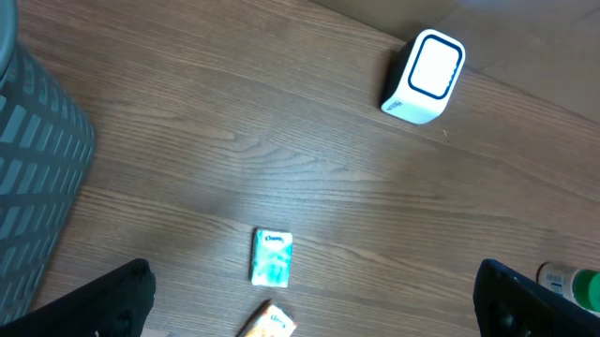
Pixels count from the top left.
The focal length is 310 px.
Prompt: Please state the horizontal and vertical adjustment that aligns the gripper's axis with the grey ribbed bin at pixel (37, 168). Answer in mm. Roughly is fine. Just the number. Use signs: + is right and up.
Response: -218, -37

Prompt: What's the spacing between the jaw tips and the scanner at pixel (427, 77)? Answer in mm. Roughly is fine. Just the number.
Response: 448

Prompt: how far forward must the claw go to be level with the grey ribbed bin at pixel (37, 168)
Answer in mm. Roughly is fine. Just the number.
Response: 153

